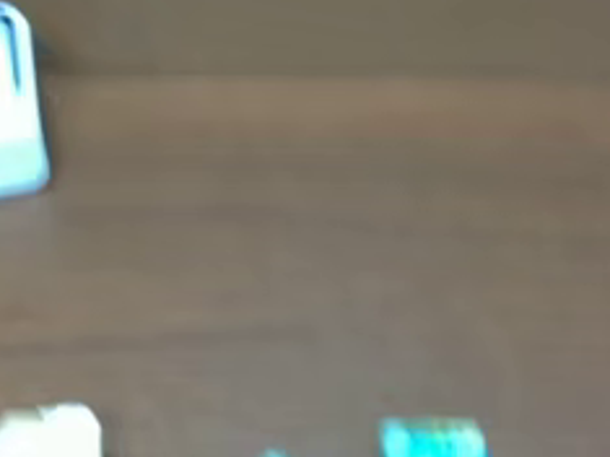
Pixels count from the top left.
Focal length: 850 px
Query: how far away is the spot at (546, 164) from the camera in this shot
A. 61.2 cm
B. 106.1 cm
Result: A
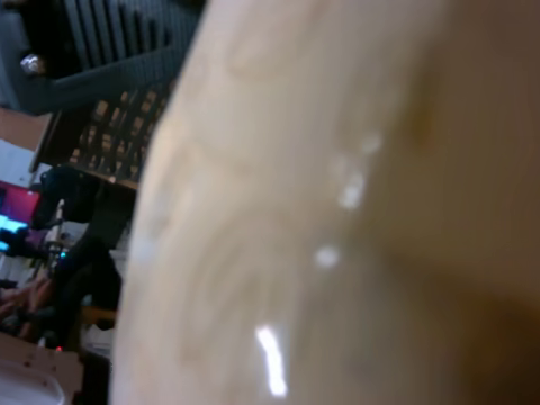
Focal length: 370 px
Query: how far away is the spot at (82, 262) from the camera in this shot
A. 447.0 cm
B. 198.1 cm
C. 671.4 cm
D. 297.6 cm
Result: B
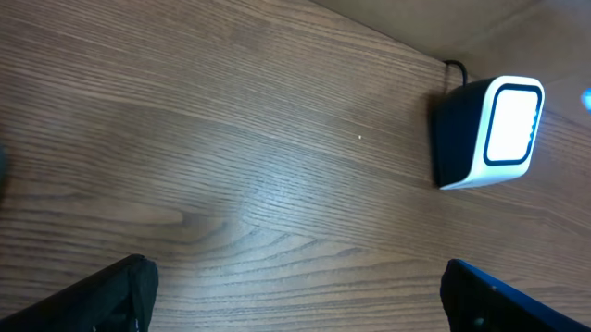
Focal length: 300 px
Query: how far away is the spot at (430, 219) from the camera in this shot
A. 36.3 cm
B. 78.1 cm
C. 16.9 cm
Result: A
